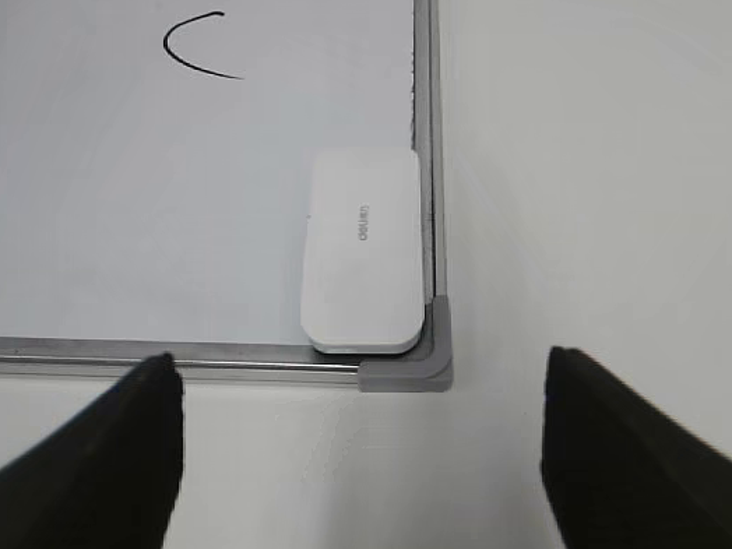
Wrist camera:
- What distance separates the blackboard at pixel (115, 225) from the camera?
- 40.4 centimeters
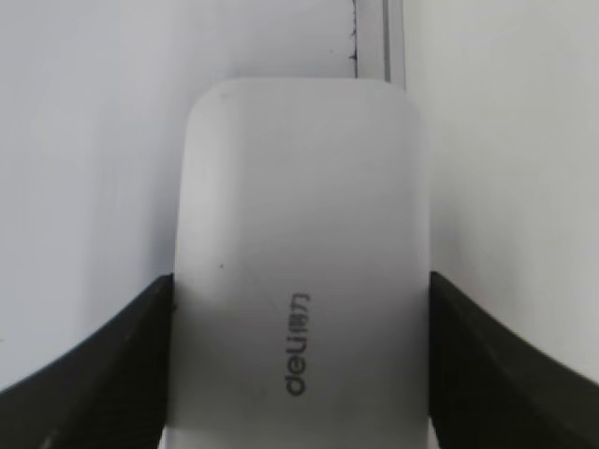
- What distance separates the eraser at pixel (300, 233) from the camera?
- 10.7 centimeters
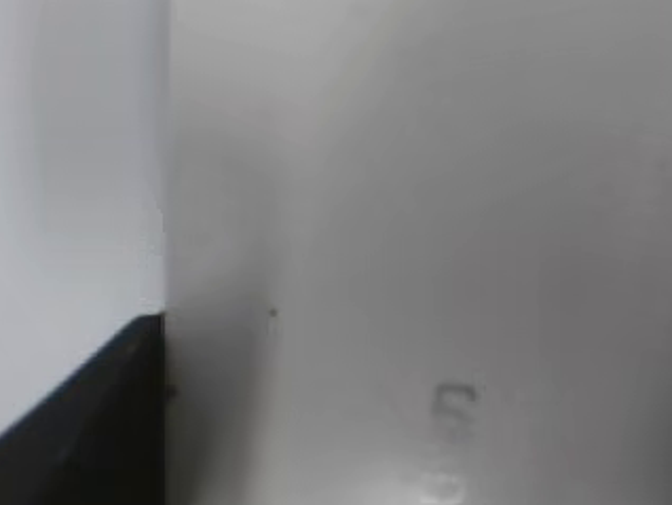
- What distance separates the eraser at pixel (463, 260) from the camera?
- 10.2 centimeters
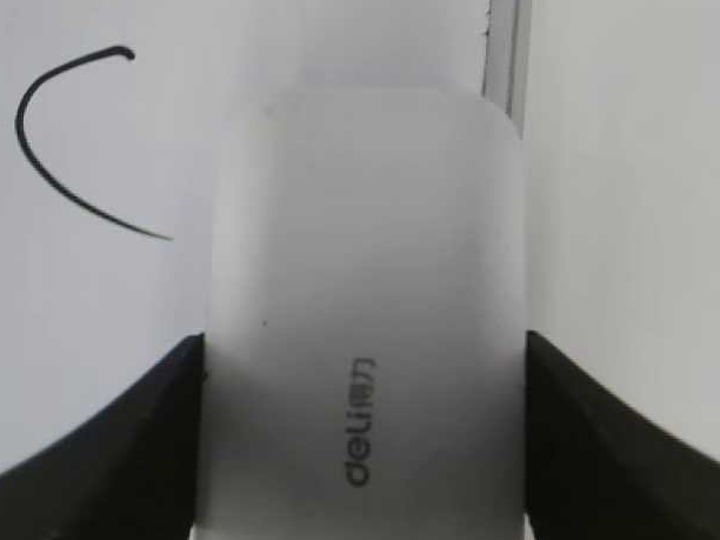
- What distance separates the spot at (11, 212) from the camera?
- 23.4 centimeters
